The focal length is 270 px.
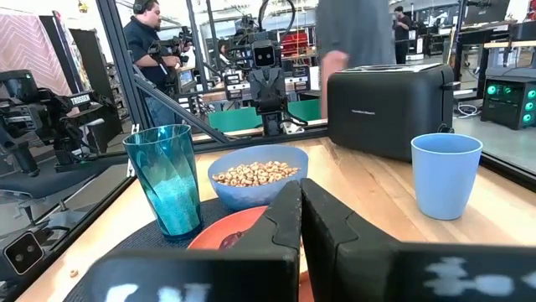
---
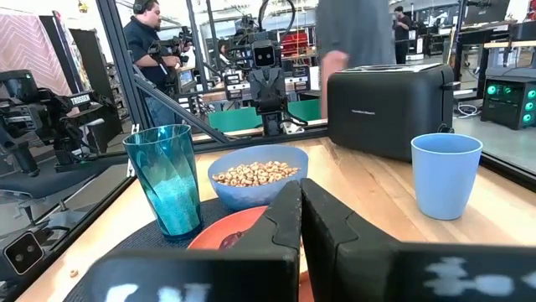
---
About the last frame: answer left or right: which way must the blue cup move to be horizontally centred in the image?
left
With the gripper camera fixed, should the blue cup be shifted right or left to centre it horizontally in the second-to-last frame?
left
